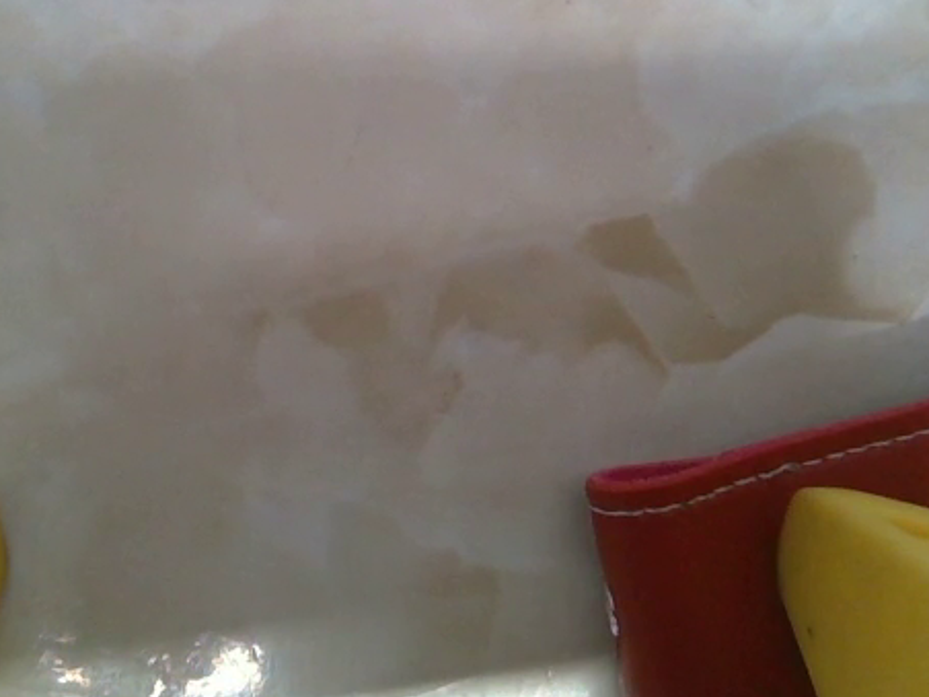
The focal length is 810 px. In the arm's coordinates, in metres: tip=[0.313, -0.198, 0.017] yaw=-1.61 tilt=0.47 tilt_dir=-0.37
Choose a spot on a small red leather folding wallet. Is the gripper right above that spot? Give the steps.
Small red leather folding wallet: at (687, 531)
Where the gripper would land: (378, 507)
Gap right in the image ≈ 0.035 m
Gap up in the image ≈ -0.001 m
Image right, in the arm's axes = (cos(yaw), sin(yaw)) = (cos(-1.61), sin(-1.61)) = (-0.039, -0.999)
Image up, in the arm's axes = (-sin(yaw), cos(yaw)) = (0.999, -0.039)
Move = gap right · image right + gap up · image up = 0.035 · (-0.039, -0.999) + (-0.001) · (0.999, -0.039) = (-0.002, -0.035) m
Target = tip + move = (0.313, -0.198) + (-0.002, -0.035) = (0.311, -0.233) m
Length of the move = √((-0.002)² + (-0.035)²) = 0.035 m
Lined up (within 0.02 m)? 0.035 ≥ 0.02, so no
